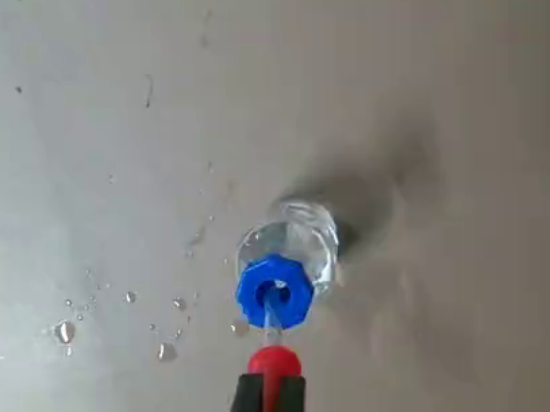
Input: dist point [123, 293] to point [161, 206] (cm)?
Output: Roughly 6.9 cm in a straight line.
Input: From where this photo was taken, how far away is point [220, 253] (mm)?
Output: Roughly 350 mm.
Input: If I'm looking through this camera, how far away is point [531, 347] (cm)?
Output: Roughly 33.9 cm from the viewpoint.
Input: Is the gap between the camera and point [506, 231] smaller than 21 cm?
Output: no
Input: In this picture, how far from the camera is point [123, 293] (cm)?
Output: Somewhere near 36.4 cm.
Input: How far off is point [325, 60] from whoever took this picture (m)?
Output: Approximately 0.318 m.
